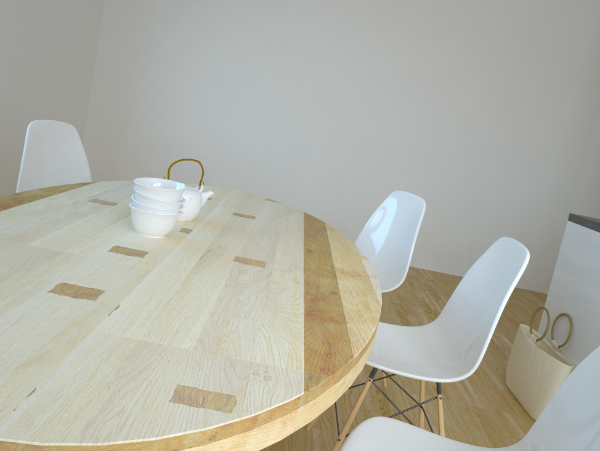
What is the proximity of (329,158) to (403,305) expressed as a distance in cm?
165

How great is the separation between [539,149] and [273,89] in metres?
2.49

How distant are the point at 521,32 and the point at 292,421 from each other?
482cm

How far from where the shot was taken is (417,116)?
4.92 metres

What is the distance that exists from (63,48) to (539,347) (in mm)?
3901

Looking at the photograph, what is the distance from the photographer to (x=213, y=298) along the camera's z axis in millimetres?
1204

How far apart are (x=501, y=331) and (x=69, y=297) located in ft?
11.0

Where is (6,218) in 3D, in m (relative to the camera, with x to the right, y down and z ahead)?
(-0.80, -0.02, 1.48)

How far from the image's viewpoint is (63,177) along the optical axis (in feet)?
8.79

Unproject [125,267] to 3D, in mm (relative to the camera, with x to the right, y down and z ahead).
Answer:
(-409, 98, 1287)

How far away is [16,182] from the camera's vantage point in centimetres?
393

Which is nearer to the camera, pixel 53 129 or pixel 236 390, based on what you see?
pixel 236 390

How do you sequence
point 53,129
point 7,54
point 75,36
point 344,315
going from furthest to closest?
1. point 75,36
2. point 7,54
3. point 53,129
4. point 344,315

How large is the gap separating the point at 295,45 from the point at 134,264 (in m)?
3.89

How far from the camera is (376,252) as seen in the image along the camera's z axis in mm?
2729

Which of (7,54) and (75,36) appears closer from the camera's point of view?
(7,54)

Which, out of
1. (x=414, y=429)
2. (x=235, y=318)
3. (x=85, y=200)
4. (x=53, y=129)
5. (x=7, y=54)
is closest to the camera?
(x=235, y=318)

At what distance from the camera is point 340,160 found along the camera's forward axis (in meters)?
4.99

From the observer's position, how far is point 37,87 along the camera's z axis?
391 cm

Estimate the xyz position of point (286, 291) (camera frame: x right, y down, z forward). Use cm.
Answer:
(-3, 16, 136)

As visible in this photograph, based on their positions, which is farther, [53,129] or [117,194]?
[53,129]

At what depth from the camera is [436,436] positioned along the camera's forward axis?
1.34 meters

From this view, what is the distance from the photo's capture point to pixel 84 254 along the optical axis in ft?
4.32
